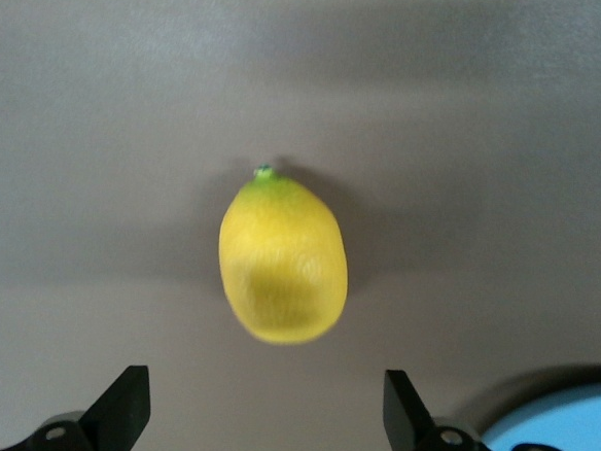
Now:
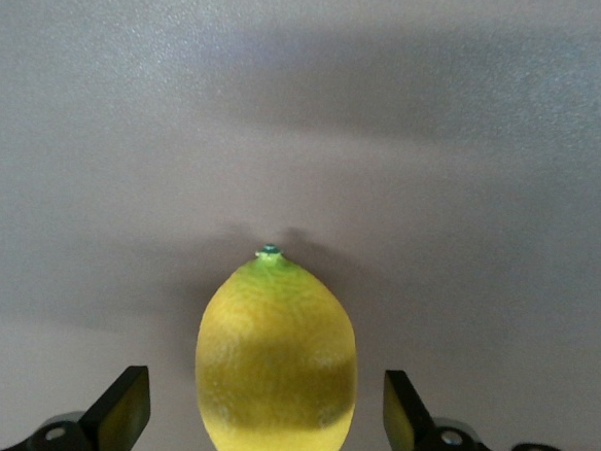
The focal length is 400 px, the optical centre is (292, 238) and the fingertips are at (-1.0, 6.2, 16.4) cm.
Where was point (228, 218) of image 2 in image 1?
[232, 153]
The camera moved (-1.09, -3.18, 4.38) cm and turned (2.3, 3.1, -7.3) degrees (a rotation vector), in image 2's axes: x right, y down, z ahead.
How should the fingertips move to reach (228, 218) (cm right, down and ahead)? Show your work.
Same point in image 1: (232, 153)
Lens distortion: small
Corrected for the turn = (232, 153) rotated by (-2.3, -3.1, 7.3) degrees = (221, 161)
Disparity in y = 161 − 218 = -57 px
Pixels from centre = 161 − 238 = -77 px
Depth = (focal length × move down − pixels from centre × move ahead) ÷ disparity = (400 × (-3.18) − (-77) × 4.38) ÷ (-57) = (-1272 − (-337.26)) ÷ (-57) = -934.74 ÷ (-57) = 16.4 cm
Right of the camera = (x − centre x) × depth ÷ focal length = (228 − 292) × 16.4 ÷ 400 = -2.6 cm
Down from the camera = (y − centre y) × depth ÷ focal length = (218 − 238) × 16.4 ÷ 400 = -0.8 cm
Offset = (right, down, depth) − fingertips = (-2.6, -0.8, 16.4) − (-1.0, 6.2, 16.4) = (-1.6, -7.0, 0.0) cm
Would the fingertips close on that exact spot? no
